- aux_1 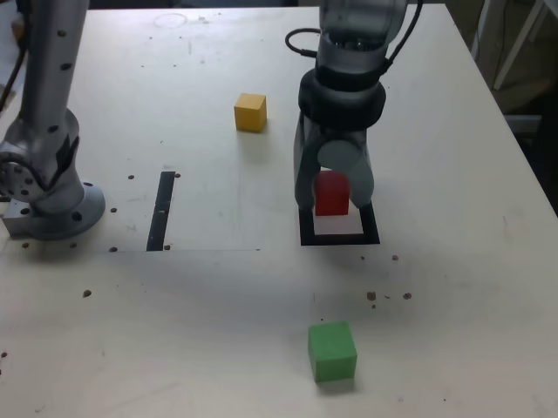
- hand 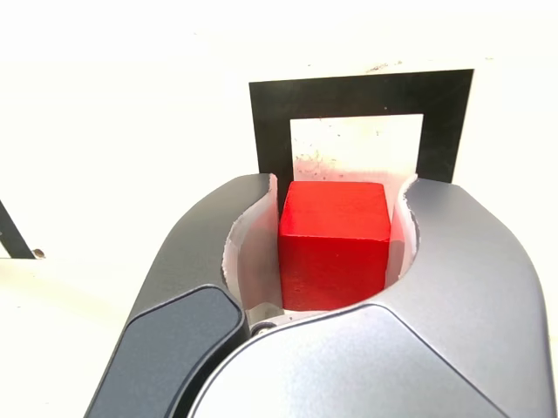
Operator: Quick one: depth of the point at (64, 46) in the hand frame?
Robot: 15.9 cm.
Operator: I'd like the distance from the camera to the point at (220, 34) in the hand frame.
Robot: 14.8 cm.
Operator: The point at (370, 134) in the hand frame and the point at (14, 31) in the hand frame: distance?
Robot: 17.5 cm.
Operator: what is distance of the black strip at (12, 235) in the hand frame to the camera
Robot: 23.0 cm.
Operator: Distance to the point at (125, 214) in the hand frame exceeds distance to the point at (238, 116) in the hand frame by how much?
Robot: 4.1 cm.
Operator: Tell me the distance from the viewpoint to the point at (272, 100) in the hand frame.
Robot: 16.1 cm.
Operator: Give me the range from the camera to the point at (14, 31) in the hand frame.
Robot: 15.9 cm.
